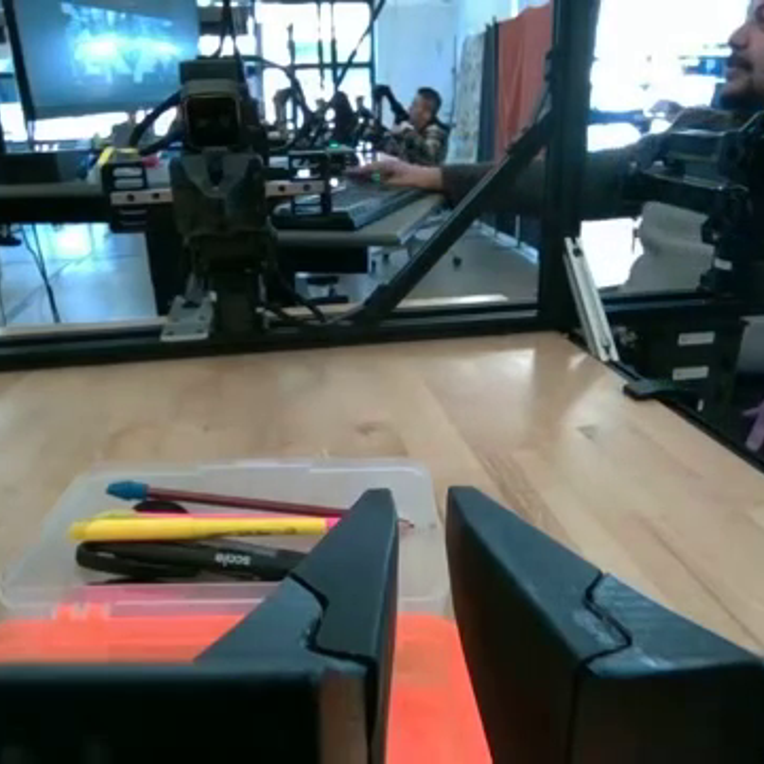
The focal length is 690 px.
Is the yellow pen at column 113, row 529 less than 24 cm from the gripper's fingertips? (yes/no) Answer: no
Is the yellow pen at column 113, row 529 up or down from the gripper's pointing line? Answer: down
